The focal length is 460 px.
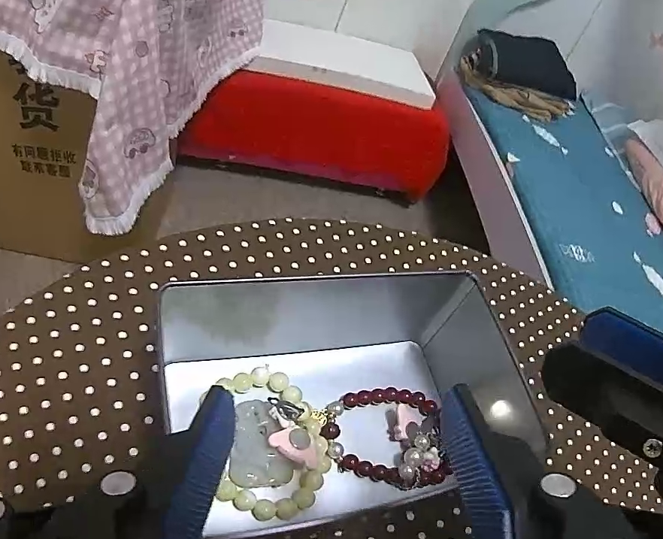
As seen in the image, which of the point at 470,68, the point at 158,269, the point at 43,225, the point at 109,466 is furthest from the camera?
the point at 470,68

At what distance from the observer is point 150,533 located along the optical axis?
64 millimetres

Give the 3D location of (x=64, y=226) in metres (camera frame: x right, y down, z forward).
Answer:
(-0.605, -0.099, 0.927)

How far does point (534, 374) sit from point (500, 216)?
2.761 ft

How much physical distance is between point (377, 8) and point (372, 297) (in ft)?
4.524

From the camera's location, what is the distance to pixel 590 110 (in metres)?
1.483

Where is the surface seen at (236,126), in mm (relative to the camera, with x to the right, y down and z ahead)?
(-259, -389, 1208)

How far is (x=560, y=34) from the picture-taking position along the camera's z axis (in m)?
1.320

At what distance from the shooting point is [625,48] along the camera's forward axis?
4.351 feet

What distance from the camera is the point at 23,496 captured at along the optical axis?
0.152 m

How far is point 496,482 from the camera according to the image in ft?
0.252

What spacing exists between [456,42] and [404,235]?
1.318 meters

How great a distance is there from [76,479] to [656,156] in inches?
62.33

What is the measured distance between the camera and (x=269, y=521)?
17.9 cm

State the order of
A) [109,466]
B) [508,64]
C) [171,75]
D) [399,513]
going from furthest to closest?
1. [508,64]
2. [171,75]
3. [399,513]
4. [109,466]

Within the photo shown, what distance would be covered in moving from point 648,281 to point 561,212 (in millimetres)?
281

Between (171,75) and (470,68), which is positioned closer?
(171,75)

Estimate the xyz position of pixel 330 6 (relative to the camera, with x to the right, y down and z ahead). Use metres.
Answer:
(-0.007, -0.819, 1.284)

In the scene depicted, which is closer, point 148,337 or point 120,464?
point 120,464

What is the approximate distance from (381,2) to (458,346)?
1.374 meters

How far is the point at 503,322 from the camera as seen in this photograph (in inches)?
11.62

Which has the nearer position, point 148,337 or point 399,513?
point 399,513

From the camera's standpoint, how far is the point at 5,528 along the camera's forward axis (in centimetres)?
5.4
